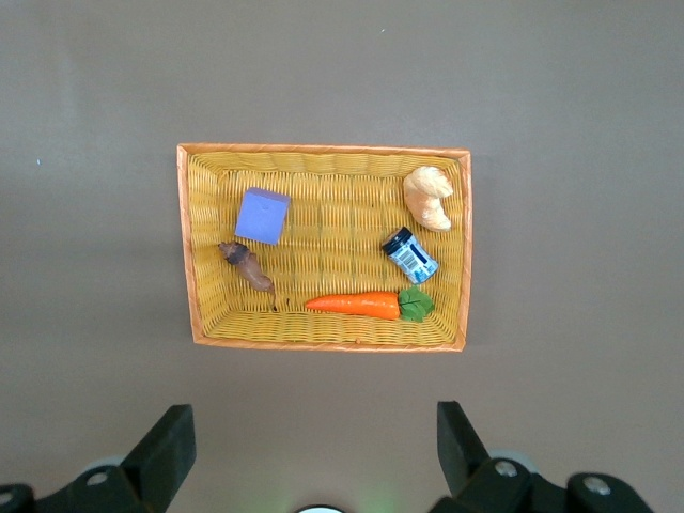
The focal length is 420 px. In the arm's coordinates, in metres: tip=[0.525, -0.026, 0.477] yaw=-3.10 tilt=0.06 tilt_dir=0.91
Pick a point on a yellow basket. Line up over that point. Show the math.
Yellow basket: pixel (321, 161)
Spot straight below the gripper: (346, 247)
Gap right in the image ≈ -0.033 m
Gap up in the image ≈ 0.123 m
Image right, in the arm's axes = (cos(yaw), sin(yaw)) = (cos(-3.10), sin(-3.10)) = (-0.999, -0.042)
Image up, in the arm's axes = (-sin(yaw), cos(yaw)) = (0.042, -0.999)
Move = gap right · image right + gap up · image up = -0.033 · (-0.999, -0.042) + 0.123 · (0.042, -0.999) = (0.038, -0.121) m
Goal = tip + move = (0.525, -0.026) + (0.038, -0.121) = (0.563, -0.147) m
Distance to move = √(0.038² + (-0.121)²) = 0.127 m
Lined up before moving (within 0.02 m)? 0.127 ≥ 0.02, so no
